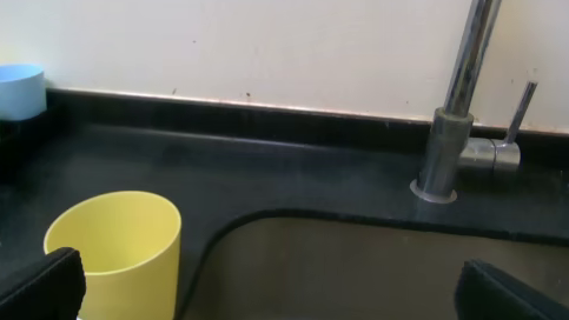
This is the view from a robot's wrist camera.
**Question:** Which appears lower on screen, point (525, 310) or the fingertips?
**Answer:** point (525, 310)

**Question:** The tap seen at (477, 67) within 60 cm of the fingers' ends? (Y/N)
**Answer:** Y

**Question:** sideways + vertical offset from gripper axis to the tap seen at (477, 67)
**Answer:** right by 17.7 cm; down by 3.0 cm

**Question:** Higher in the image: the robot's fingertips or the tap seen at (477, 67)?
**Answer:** the tap seen at (477, 67)

